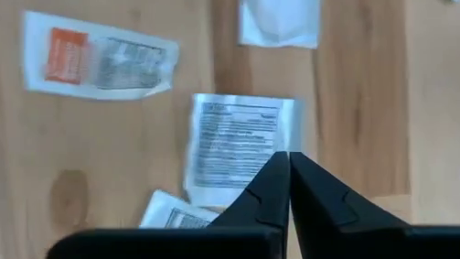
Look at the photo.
Question: Hey, can you tell whether the gripper is left or right of the white square packet located at (239, 145) in this picture?
Answer: right

Question: The orange-printed packet located at (98, 55) doesn't move. Which direction in the frame, up or down, does the white square packet located at (239, 145) have to travel to reach it?
Answer: up

Question: in this photo, which way does the orange-printed packet located at (98, 55) have to slide to end up at the white square packet located at (239, 145): right or left?
Answer: right

Question: Is advancing the gripper 0.01 m too little to take its fingertips up to the orange-printed packet located at (98, 55)?
Answer: yep

